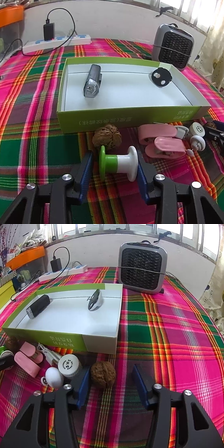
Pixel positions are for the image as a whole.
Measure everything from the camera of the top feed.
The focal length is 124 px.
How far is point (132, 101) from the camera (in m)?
0.191
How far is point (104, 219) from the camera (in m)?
0.087
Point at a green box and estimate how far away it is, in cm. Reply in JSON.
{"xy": [129, 120], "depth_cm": 14.3}
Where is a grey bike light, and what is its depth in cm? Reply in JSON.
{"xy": [92, 83], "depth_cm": 16.3}
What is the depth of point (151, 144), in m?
0.136
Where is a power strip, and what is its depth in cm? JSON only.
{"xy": [57, 42], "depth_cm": 32.6}
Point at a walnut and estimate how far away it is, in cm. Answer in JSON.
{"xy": [107, 136], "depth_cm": 11.9}
